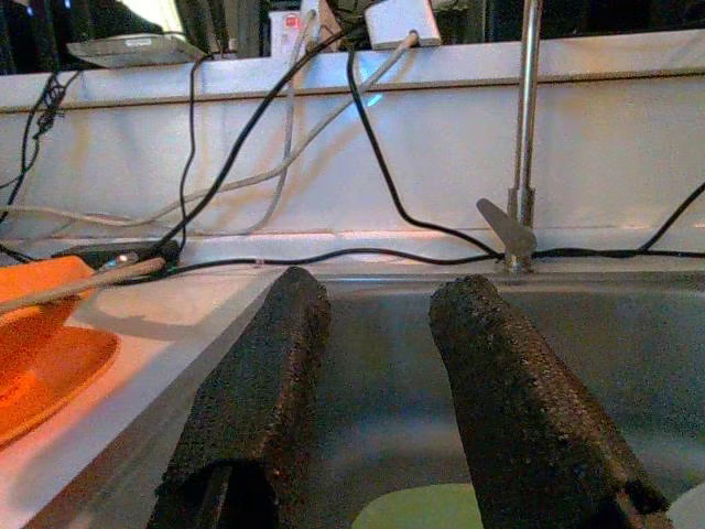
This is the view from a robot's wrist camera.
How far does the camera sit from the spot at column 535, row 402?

Maybe 6.4 cm.

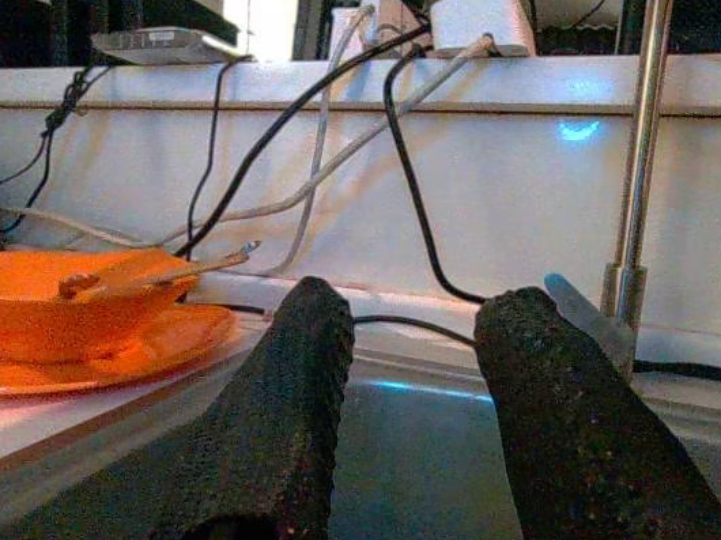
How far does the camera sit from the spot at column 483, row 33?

Maybe 39.0 cm.

